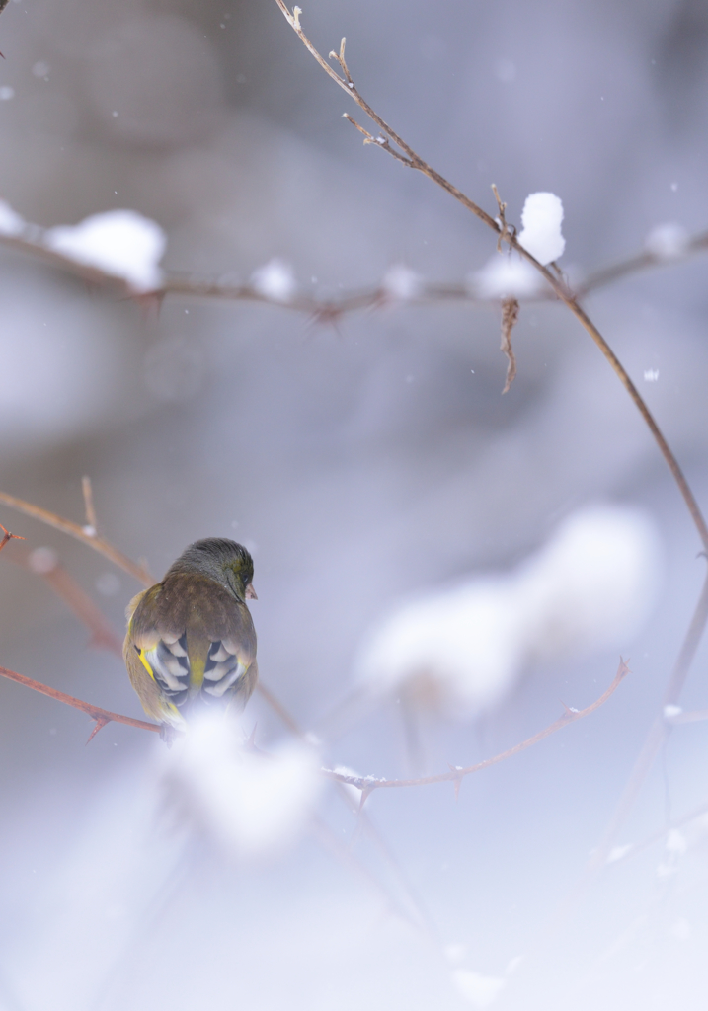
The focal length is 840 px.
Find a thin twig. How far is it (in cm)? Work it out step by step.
Pixel: (490, 761)
Edges: (335, 780), (626, 673)
Apparent span = √((626 − 335)² + (780 − 673)²) = 310 px
Real span ≈ 16.0 cm
Depth = focal length × real span / apparent span = 840 × 16.0 / 310 = 43.4 cm
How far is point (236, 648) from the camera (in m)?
0.536
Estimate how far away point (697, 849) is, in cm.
58.8
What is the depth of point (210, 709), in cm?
51.4
